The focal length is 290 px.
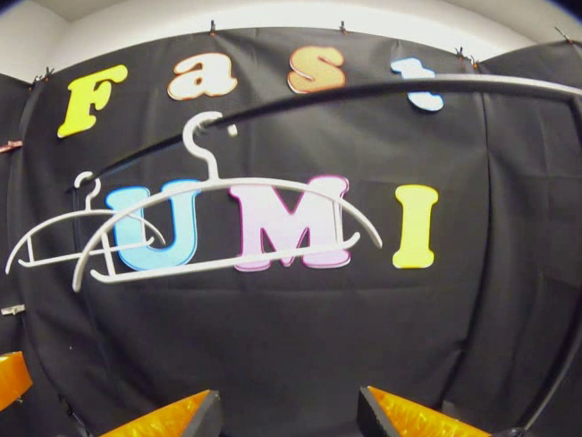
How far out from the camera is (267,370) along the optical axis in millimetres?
828

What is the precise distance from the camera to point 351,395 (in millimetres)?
860

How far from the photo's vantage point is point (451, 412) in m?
0.822

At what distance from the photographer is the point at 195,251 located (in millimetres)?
841

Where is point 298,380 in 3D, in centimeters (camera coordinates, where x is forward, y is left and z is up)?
(83.7, -2.8, -62.1)

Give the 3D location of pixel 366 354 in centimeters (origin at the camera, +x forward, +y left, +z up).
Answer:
(85.6, -26.8, -51.6)

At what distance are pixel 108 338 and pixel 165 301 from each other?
29.9 centimetres

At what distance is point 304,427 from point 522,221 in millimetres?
1238

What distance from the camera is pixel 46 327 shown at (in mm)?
724

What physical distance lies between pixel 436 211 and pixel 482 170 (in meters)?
0.327

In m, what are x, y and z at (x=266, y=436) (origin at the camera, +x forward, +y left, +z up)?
(0.827, 0.093, -0.971)

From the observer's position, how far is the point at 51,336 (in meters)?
0.724

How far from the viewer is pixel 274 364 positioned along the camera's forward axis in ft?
2.725

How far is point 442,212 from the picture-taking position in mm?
898

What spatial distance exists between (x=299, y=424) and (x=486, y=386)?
2.624ft

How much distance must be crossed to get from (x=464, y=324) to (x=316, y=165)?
33.72 inches

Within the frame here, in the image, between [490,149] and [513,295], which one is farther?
[490,149]

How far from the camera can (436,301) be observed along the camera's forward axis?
874mm

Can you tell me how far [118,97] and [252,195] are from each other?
67.9cm
